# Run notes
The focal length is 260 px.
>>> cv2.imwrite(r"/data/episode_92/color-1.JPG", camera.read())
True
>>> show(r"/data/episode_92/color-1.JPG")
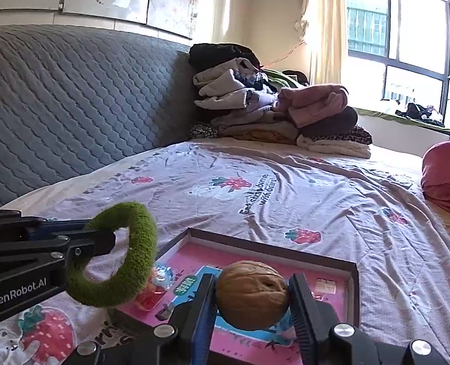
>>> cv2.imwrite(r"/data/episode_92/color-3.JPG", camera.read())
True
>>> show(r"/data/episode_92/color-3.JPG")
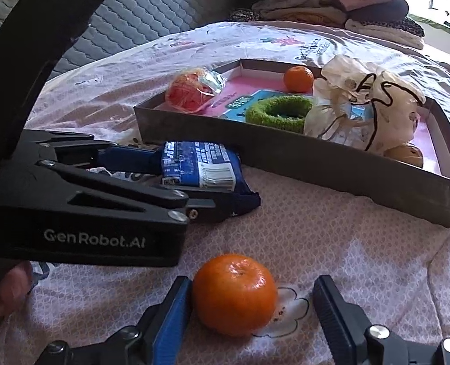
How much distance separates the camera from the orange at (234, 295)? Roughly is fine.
0.1 metres.

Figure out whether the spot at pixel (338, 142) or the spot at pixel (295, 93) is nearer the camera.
The spot at pixel (338, 142).

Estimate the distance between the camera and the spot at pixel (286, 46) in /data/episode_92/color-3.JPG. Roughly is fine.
0.6 metres.

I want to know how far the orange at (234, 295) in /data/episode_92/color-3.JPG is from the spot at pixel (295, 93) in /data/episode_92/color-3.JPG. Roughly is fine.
0.3 metres.

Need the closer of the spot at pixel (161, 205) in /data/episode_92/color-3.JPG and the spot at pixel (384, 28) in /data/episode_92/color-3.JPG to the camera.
The spot at pixel (161, 205) in /data/episode_92/color-3.JPG.

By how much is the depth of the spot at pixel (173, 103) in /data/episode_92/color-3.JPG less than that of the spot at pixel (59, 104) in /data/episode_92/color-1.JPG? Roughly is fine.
0.5 metres.

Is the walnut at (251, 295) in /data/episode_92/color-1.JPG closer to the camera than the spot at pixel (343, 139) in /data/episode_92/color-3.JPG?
Yes.

